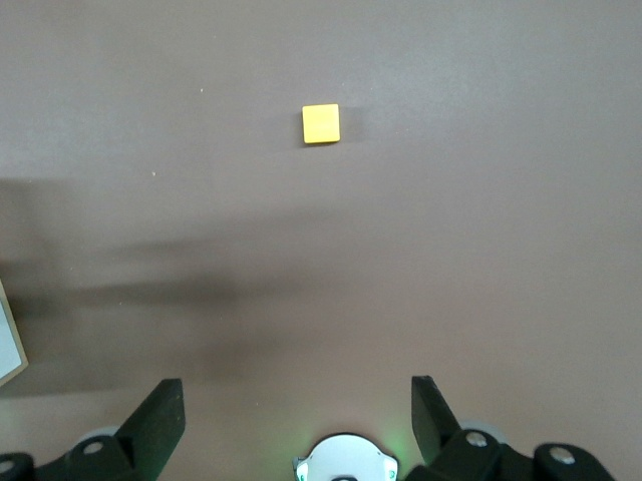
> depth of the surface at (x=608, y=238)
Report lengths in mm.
about 602 millimetres
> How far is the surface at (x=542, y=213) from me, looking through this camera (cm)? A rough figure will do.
about 60 centimetres
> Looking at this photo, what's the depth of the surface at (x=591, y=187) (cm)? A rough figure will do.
about 58 centimetres
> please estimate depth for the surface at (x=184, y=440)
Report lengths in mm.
about 734 millimetres
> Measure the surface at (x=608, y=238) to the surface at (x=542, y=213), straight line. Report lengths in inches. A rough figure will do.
about 5 inches
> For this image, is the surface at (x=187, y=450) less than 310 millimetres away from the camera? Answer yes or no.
no
